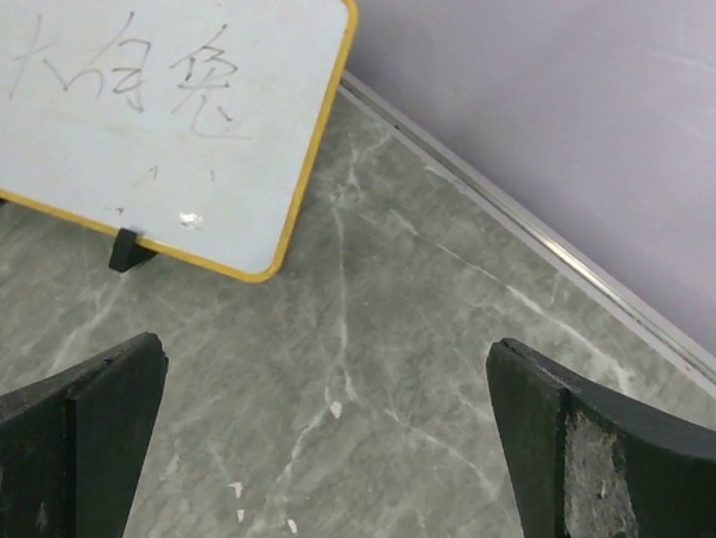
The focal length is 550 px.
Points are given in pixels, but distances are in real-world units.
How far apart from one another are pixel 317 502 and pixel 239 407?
8.0 cm

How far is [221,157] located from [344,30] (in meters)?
0.12

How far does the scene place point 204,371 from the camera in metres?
0.37

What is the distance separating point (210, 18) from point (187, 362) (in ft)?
0.81

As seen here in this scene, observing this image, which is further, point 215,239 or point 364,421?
point 215,239

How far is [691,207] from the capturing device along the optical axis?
36.7 centimetres

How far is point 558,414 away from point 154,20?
0.41 meters

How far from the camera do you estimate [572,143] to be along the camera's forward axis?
41.6 cm

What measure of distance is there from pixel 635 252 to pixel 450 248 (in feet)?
0.47

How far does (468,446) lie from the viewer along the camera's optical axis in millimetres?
343

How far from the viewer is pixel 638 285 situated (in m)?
0.44

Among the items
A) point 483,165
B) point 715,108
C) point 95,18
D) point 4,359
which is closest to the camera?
point 715,108

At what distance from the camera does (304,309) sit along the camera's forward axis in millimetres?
396

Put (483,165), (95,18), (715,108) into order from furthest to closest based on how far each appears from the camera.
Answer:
(483,165), (95,18), (715,108)

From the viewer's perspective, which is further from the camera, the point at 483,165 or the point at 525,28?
the point at 483,165

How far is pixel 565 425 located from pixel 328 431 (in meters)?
0.27

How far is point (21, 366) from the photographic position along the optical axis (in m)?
0.37

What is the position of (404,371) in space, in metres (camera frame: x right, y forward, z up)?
(0.031, 0.370, -0.069)

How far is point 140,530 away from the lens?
1.036ft

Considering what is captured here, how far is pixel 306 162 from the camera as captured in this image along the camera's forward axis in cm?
38.0

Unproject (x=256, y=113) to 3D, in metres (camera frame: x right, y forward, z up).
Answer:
(-0.072, 0.388, 0.109)

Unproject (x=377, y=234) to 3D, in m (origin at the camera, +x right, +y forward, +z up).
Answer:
(0.015, 0.433, 0.027)

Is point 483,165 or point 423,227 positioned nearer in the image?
point 423,227
